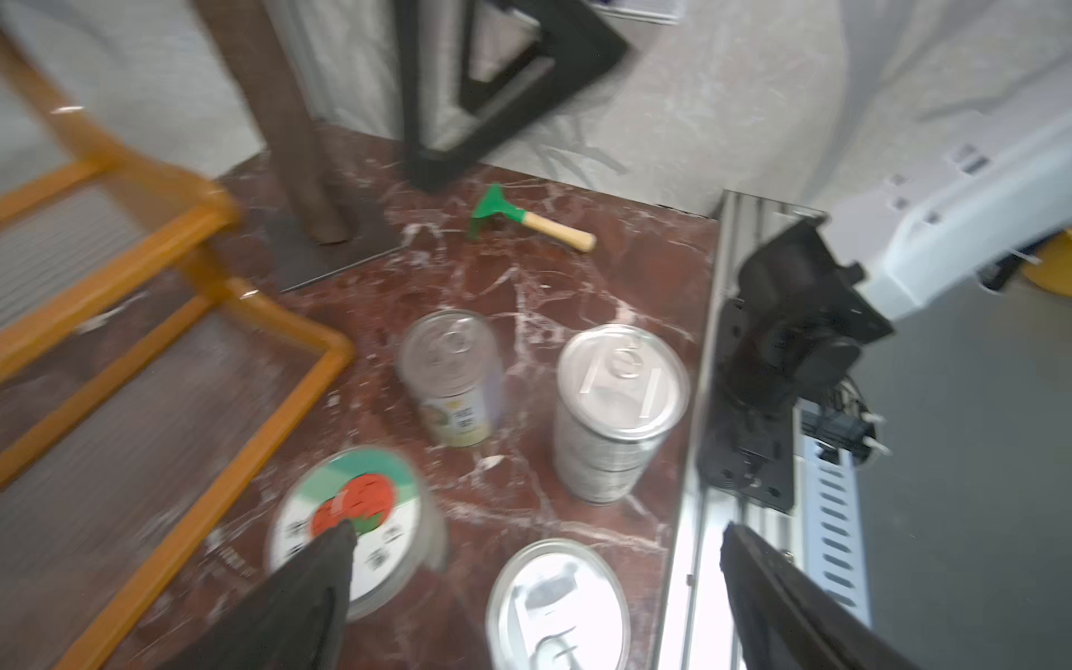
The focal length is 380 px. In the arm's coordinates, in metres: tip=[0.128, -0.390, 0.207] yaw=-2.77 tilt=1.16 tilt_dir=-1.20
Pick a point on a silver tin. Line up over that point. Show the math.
Silver tin: pixel (556, 622)
Spot straight below the gripper: (533, 611)
Gap right in the picture: about 0.013 m
Gap up in the picture: about -0.005 m
Picture right, in the arm's axes = (cos(yaw), sin(yaw)) = (cos(-2.77), sin(-2.77)) = (-0.932, -0.363)
Picture up, in the arm's axes = (-sin(yaw), cos(yaw)) = (0.363, -0.932)
Move = gap right * picture right + gap up * picture up = 0.013 * (-0.932, -0.363) + (-0.005) * (0.363, -0.932) = (-0.014, 0.000) m
Goal = tip + move = (0.128, -0.390) + (-0.014, 0.000) = (0.114, -0.390) m
Length of the move = sqrt((-0.014)^2 + 0.000^2) = 0.014 m
Lined up before moving (within 0.02 m)? 0.014 < 0.02, so yes
